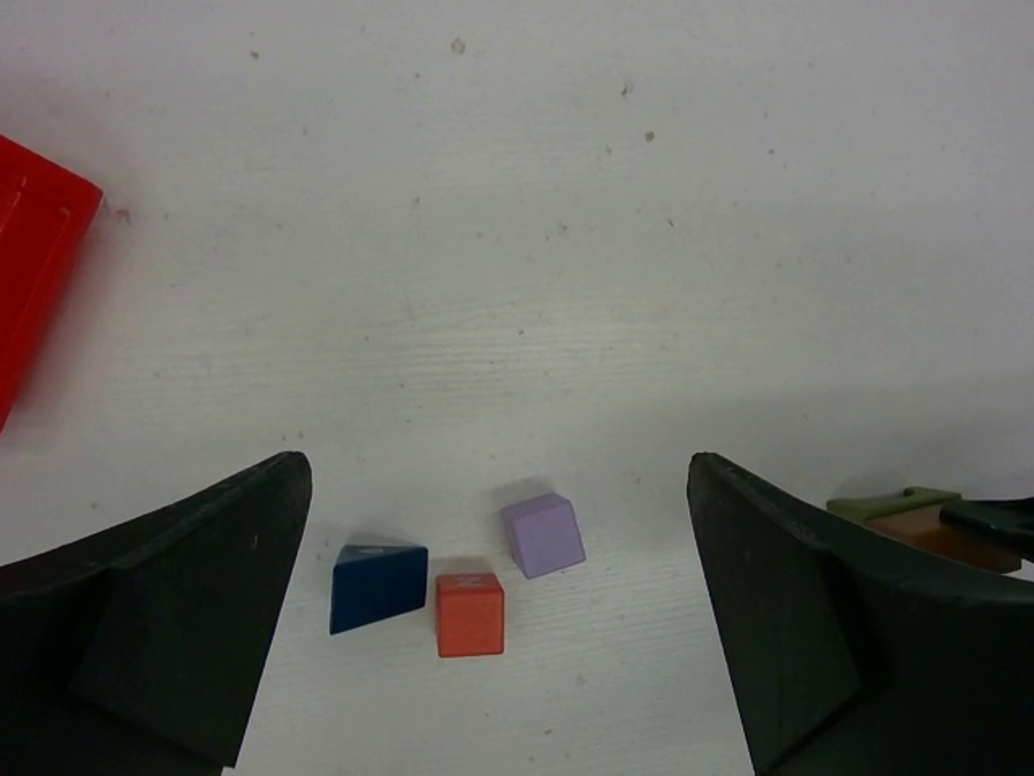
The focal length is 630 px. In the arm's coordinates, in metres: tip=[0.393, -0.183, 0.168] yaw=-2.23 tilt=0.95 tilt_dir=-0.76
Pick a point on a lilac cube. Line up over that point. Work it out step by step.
Lilac cube: at (543, 534)
Where the gripper would land: (454, 475)
Error right in the picture ≈ 0.040 m
Error up in the picture ≈ -0.026 m
Picture right, in the arm's axes = (cos(yaw), sin(yaw)) = (cos(-2.23), sin(-2.23)) = (-0.612, -0.790)
Picture up, in the arm's axes = (-sin(yaw), cos(yaw)) = (0.790, -0.612)
Move = error right * picture right + error up * picture up = 0.040 * (-0.612, -0.790) + (-0.026) * (0.790, -0.612) = (-0.045, -0.016) m
Goal = tip + move = (0.393, -0.183) + (-0.045, -0.016) = (0.348, -0.199) m
Length of the move = sqrt((-0.045)^2 + (-0.016)^2) = 0.048 m
Lined up to begin with (within 0.02 m)? 0.048 >= 0.02, so no
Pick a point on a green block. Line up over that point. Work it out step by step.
Green block: at (860, 510)
Where the gripper would land: (454, 475)
Error right in the picture ≈ 0.219 m
Error up in the picture ≈ -0.019 m
Picture right, in the arm's axes = (cos(yaw), sin(yaw)) = (cos(-2.23), sin(-2.23)) = (-0.612, -0.790)
Picture up, in the arm's axes = (-sin(yaw), cos(yaw)) = (0.790, -0.612)
Move = error right * picture right + error up * picture up = 0.219 * (-0.612, -0.790) + (-0.019) * (0.790, -0.612) = (-0.149, -0.161) m
Goal = tip + move = (0.393, -0.183) + (-0.149, -0.161) = (0.244, -0.344) m
Length of the move = sqrt((-0.149)^2 + (-0.161)^2) = 0.219 m
Lined up to begin with (within 0.02 m)? 0.219 >= 0.02, so no
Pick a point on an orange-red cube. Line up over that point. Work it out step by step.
Orange-red cube: at (472, 607)
Where the gripper would land: (454, 475)
Error right in the picture ≈ 0.008 m
Error up in the picture ≈ -0.057 m
Picture right, in the arm's axes = (cos(yaw), sin(yaw)) = (cos(-2.23), sin(-2.23)) = (-0.612, -0.790)
Picture up, in the arm's axes = (-sin(yaw), cos(yaw)) = (0.790, -0.612)
Move = error right * picture right + error up * picture up = 0.008 * (-0.612, -0.790) + (-0.057) * (0.790, -0.612) = (-0.050, 0.029) m
Goal = tip + move = (0.393, -0.183) + (-0.050, 0.029) = (0.343, -0.154) m
Length of the move = sqrt((-0.050)^2 + 0.029^2) = 0.058 m
Lined up to begin with (within 0.02 m)? 0.058 >= 0.02, so no
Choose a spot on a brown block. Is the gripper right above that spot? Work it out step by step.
Brown block: at (921, 529)
Where the gripper would land: (454, 475)
Error right in the picture ≈ 0.237 m
Error up in the picture ≈ -0.026 m
Picture right, in the arm's axes = (cos(yaw), sin(yaw)) = (cos(-2.23), sin(-2.23)) = (-0.612, -0.790)
Picture up, in the arm's axes = (-sin(yaw), cos(yaw)) = (0.790, -0.612)
Move = error right * picture right + error up * picture up = 0.237 * (-0.612, -0.790) + (-0.026) * (0.790, -0.612) = (-0.166, -0.171) m
Goal = tip + move = (0.393, -0.183) + (-0.166, -0.171) = (0.227, -0.354) m
Length of the move = sqrt((-0.166)^2 + (-0.171)^2) = 0.238 m
Lined up (within 0.02 m)? 0.238 >= 0.02, so no
